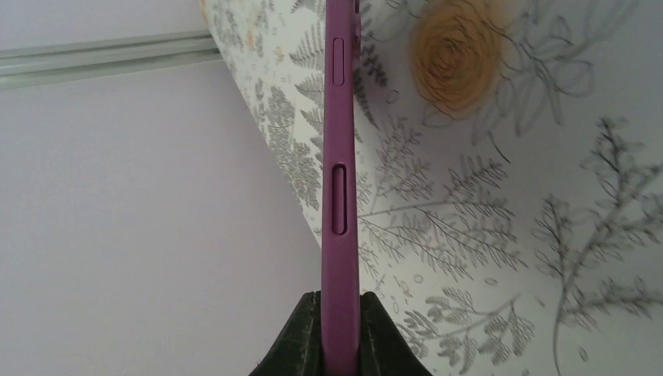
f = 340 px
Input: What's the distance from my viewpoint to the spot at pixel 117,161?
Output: Roughly 358 millimeters.
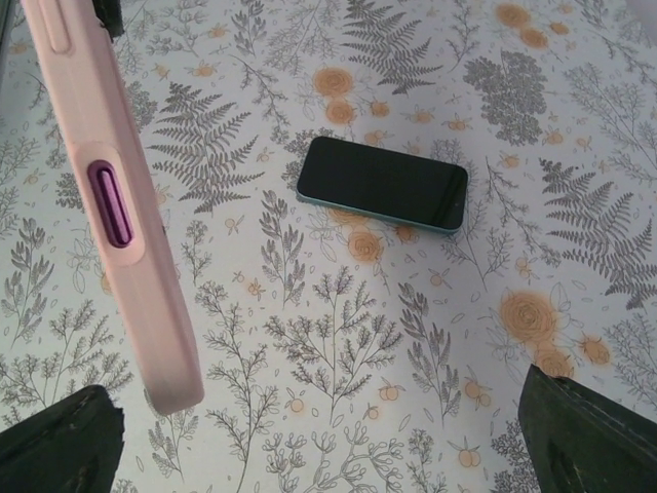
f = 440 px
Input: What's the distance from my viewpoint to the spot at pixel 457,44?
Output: Roughly 487 millimeters.
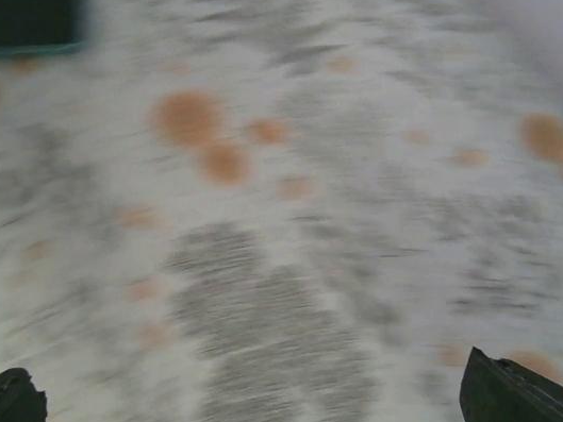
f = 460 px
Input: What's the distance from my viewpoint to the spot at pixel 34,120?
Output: Roughly 295 millimeters.
